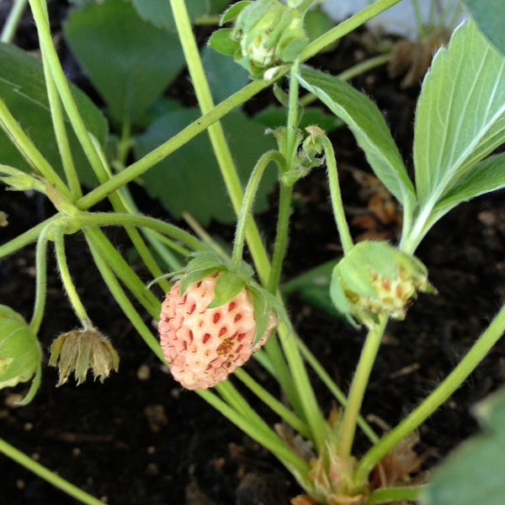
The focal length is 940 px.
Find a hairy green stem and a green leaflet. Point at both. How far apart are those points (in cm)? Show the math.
Hairy green stem: at (61, 132), depth ≈ 24.3 cm
Green leaflet: at (363, 129), depth ≈ 22.7 cm
Gap in the image plane ≈ 7.7 cm
Depth gap = 24.3 − 22.7 = 1.6 cm
Total distance = √(gap in the image plane² + depth gap²) = √(7.7² + 1.6²) = 7.9 cm
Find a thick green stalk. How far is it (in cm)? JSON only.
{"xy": [170, 145], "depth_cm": 22.2}
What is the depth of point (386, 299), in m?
0.211
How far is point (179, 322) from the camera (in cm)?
22.3
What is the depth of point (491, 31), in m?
0.193
